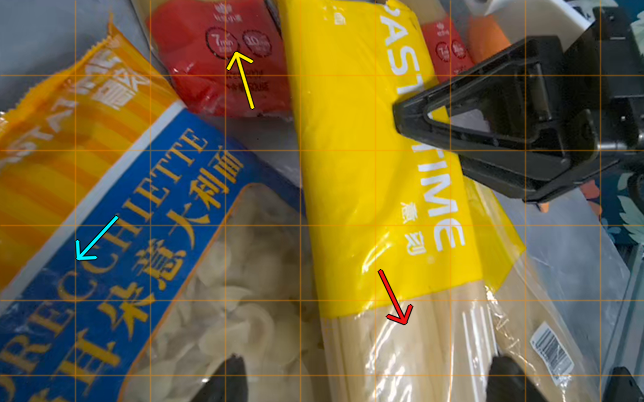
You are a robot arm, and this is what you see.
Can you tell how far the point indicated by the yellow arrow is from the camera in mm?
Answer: Depth: 250 millimeters.
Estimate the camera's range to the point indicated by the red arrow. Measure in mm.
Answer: About 168 millimeters.
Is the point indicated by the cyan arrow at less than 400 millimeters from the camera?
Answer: Yes
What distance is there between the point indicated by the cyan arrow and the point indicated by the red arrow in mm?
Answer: Approximately 125 millimeters.
